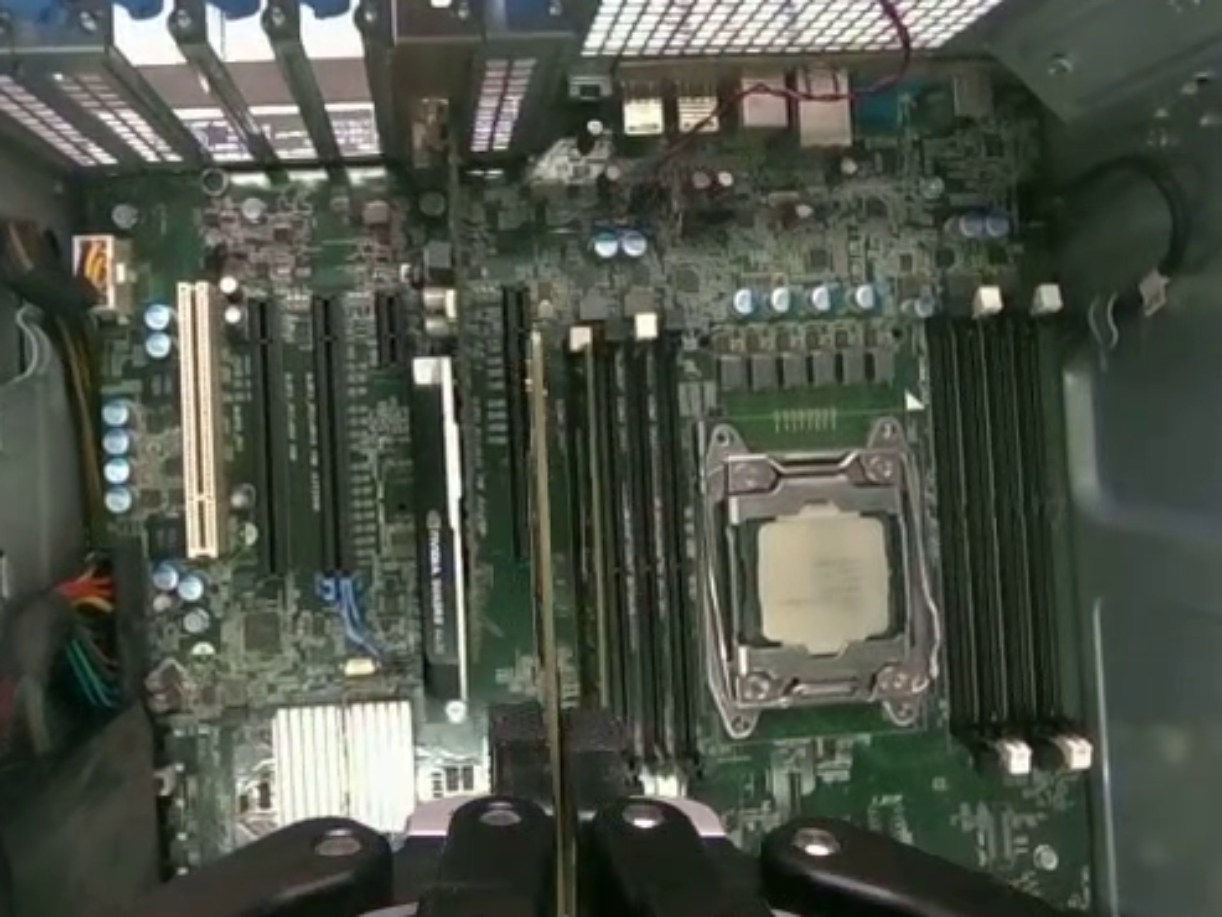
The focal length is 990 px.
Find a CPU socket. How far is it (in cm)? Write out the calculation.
Position in the image: (821, 618)
Opposite edges: (811, 452), (825, 704)
Size in pixels = sqrt((825 - 811)^2 + (704 - 452)^2) = 252 px
Physical size ≈ 8.3 cm
Depth = focal length * physical size / size in pixels = 990 * 8.3 / 252 = 32.6 cm
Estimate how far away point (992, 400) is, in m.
0.330
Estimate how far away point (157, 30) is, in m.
0.216
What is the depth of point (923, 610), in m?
0.326
